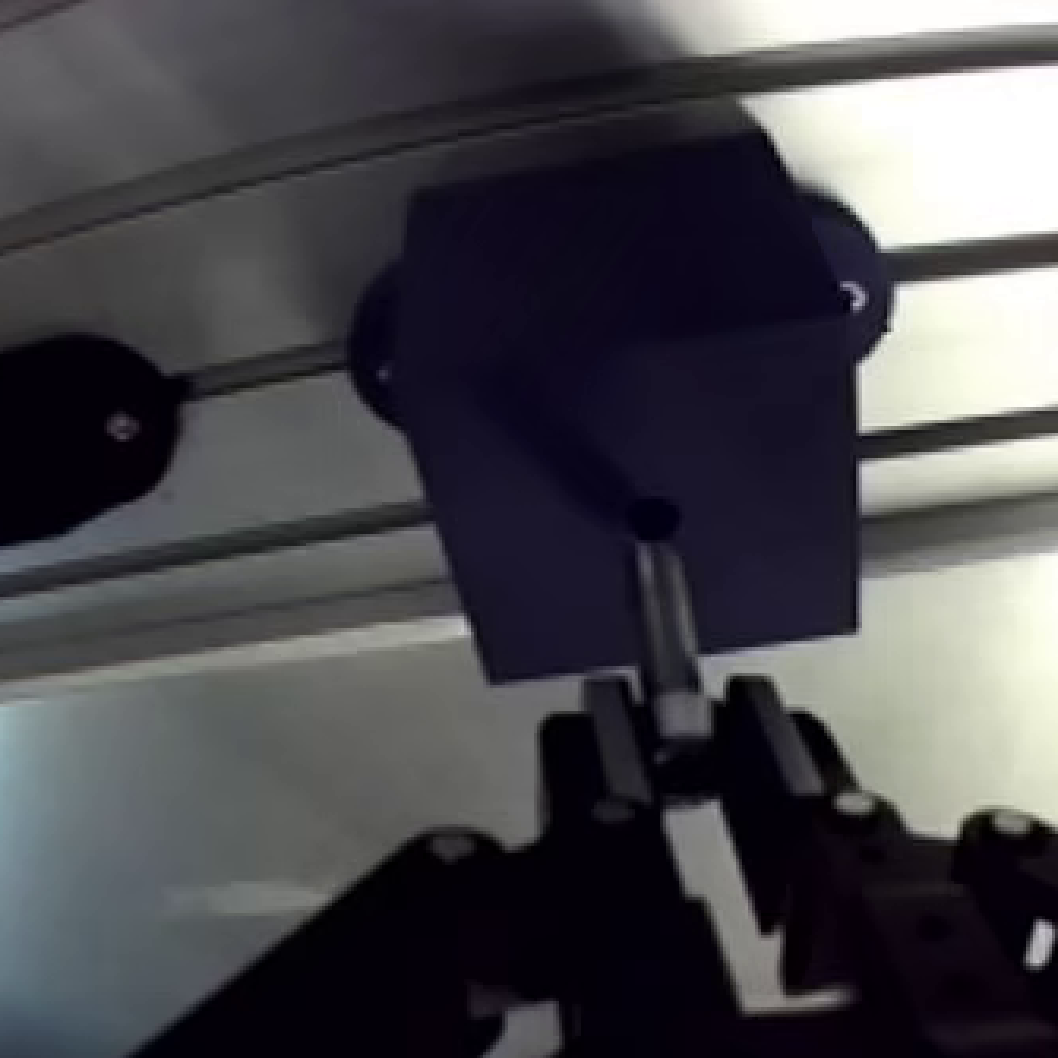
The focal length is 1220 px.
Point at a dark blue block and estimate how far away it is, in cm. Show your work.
Location: (623, 396)
Endpoints: (409, 442), (852, 374)
Span in the image = sqrt((852 - 409)**2 + (442 - 374)**2) = 448 px
Actual span ~ 7.4 cm
Distance from the camera = focal length * actual span / span in the image = 1220 * 7.4 / 448 = 20.2 cm
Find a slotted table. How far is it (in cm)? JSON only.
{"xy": [241, 825], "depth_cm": 38.8}
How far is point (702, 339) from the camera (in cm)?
18.6
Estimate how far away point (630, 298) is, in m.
0.20
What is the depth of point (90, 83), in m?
0.22
